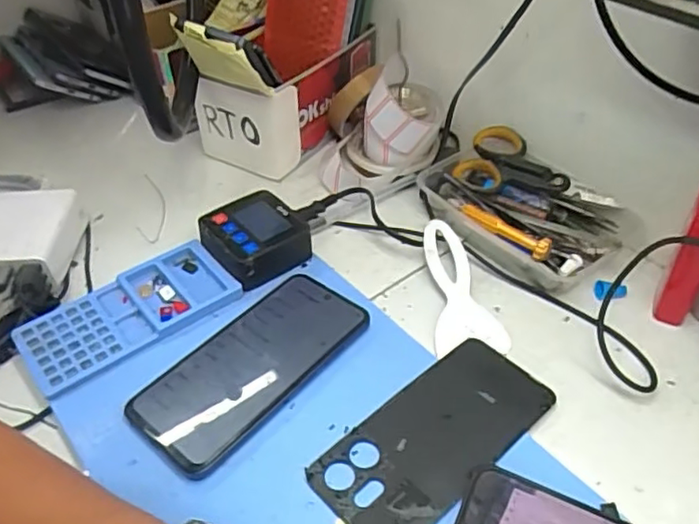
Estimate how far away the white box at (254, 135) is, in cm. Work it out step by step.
Opposite edges: (198, 128), (300, 128)
True size parallel to the image plane ≈ 9.7 cm
Apparent size = 300 - 198 = 102 px
Focal length ≈ 620 px
Depth = focal length × true size / apparent size = 620 × 9.7 / 102 = 59.0 cm
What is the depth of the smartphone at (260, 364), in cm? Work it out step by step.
Opposite edges: (156, 447), (327, 287)
True size parallel to the image plane ≈ 15.9 cm
Apparent size = √((327 - 156)² + (447 - 287)²) = 234 px
Depth = focal length × true size / apparent size = 620 × 15.9 / 234 = 42.1 cm
